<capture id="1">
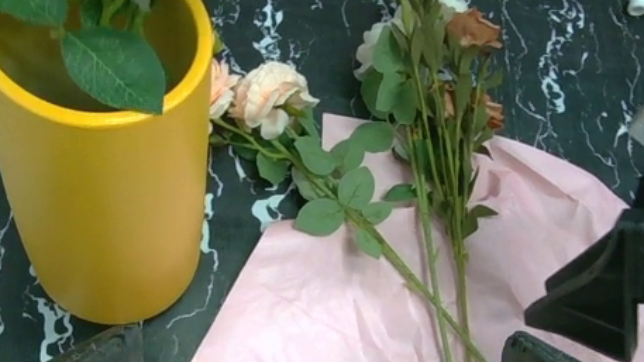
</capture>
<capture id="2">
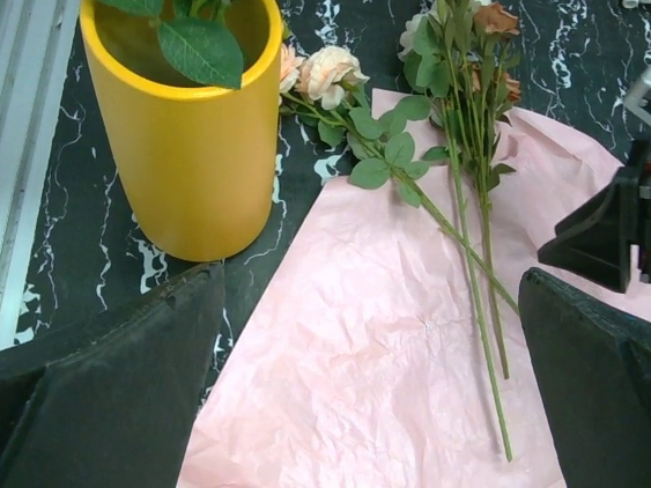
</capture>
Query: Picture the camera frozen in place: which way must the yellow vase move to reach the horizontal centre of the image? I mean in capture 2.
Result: Right
